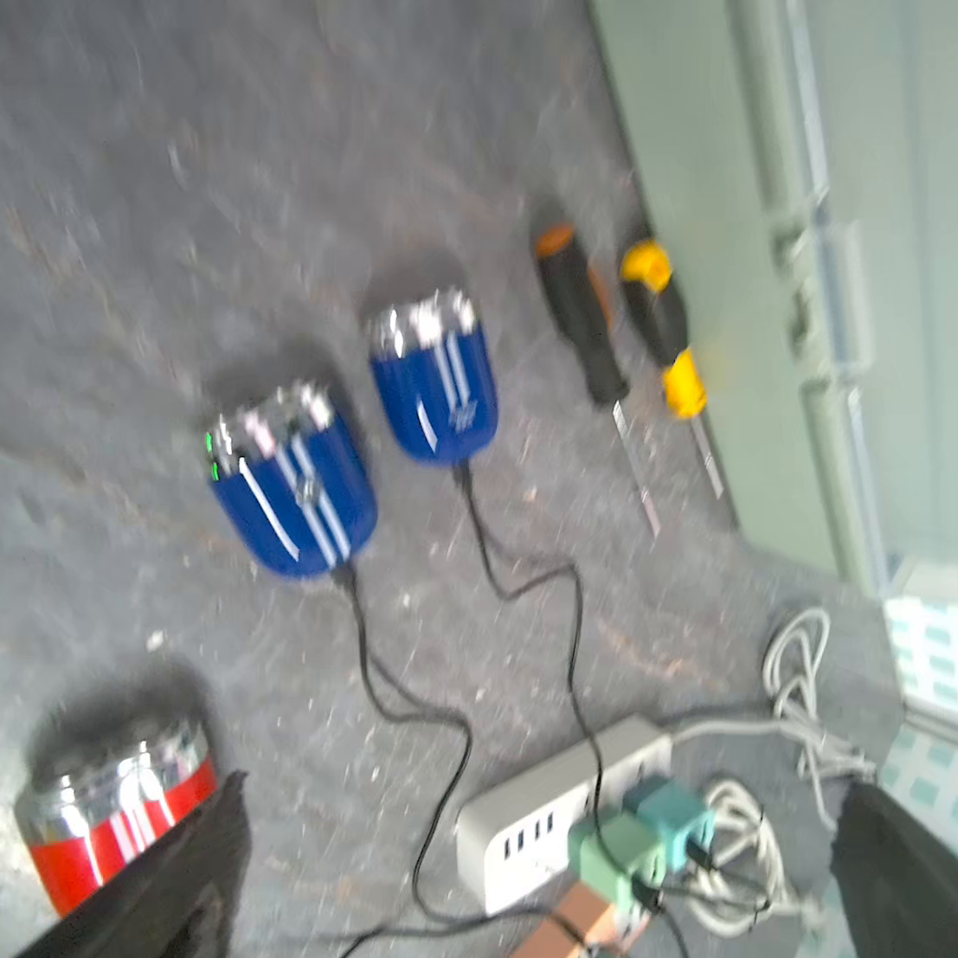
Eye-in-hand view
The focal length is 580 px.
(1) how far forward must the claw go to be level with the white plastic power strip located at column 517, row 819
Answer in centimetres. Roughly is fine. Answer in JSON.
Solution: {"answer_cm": 16}
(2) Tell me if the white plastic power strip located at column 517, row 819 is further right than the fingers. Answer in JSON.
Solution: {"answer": false}
